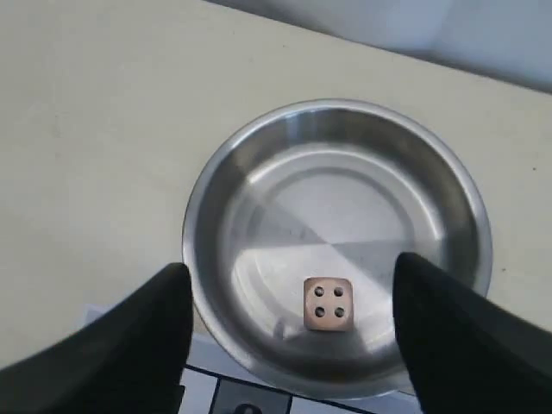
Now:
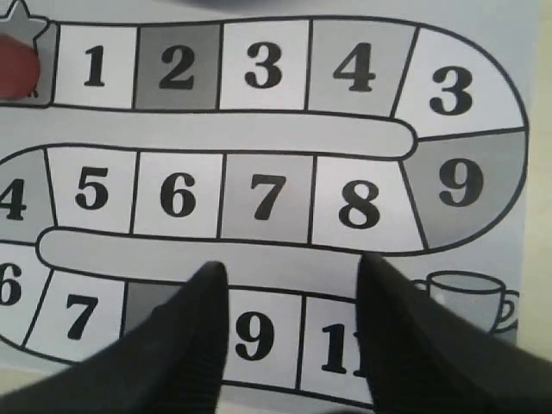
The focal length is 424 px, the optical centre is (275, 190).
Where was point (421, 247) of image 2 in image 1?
out of view
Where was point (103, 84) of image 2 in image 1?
out of view
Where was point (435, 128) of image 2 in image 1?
out of view
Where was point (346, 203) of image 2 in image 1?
out of view
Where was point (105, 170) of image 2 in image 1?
out of view
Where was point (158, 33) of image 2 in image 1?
[232, 388]
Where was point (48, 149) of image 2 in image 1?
out of view
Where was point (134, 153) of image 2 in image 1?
out of view
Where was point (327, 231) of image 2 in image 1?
out of view
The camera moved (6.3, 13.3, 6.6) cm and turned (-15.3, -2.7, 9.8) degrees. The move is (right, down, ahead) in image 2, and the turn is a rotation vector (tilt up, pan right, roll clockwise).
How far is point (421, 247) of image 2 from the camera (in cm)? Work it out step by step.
Match in image 1: out of view, so can't triangulate
Depth by eye: about 19.7 cm
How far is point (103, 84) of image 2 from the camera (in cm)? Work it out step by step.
Match in image 1: out of view, so can't triangulate
Depth by eye: about 22.9 cm
